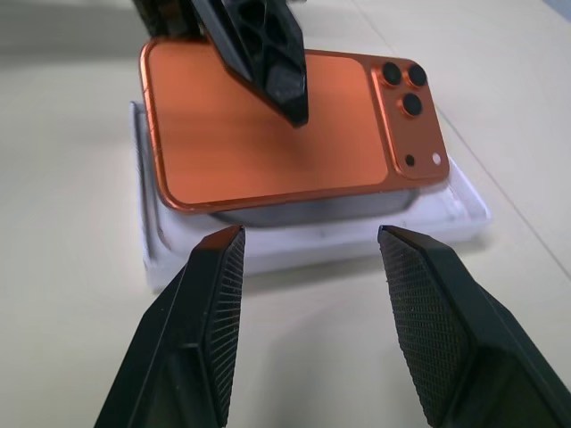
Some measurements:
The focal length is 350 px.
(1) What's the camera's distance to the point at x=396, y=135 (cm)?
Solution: It's about 19.0 cm away.
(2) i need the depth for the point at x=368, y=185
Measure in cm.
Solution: Roughly 17.6 cm.
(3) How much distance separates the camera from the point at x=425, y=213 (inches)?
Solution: I'd say 8.6 in.
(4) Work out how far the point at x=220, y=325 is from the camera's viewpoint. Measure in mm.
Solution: Around 67 mm.
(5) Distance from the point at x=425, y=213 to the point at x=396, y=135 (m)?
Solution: Close to 0.058 m.
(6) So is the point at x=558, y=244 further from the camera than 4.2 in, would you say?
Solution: yes
